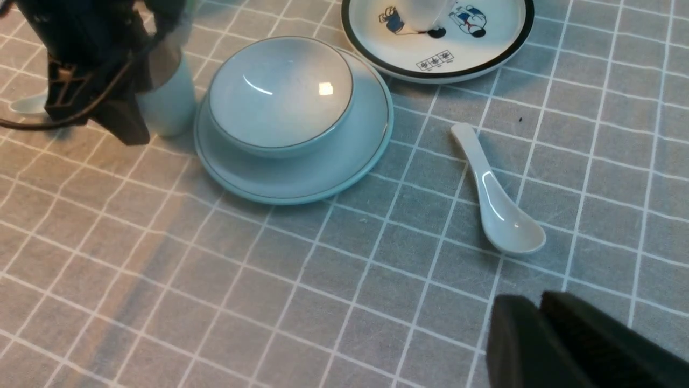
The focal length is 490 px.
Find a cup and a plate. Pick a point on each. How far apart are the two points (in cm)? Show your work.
Cup: pixel (420, 22), depth ≈ 48.5 cm
Plate: pixel (486, 26), depth ≈ 49.9 cm
Gap in the image plane ≈ 7.0 cm
Depth gap = 49.9 - 48.5 = 1.4 cm
Total distance = √(gap in the image plane² + depth gap²) = √(7.0² + 1.4²) = 7.1 cm
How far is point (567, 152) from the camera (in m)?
0.429
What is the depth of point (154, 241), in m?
0.414
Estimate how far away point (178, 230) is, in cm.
41.7
